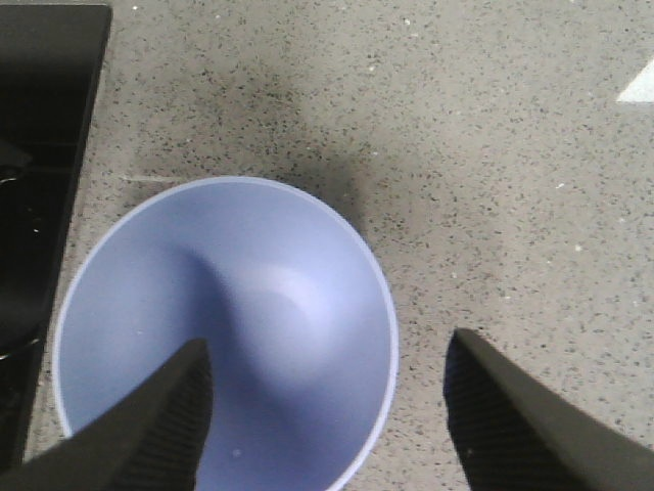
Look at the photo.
### From this vantage point, how far off is pixel 423,48?
33cm.

### From this vantage point, how far off is pixel 167,382?
9cm.

### From this vantage point, how far off is pixel 63,380?
22cm.

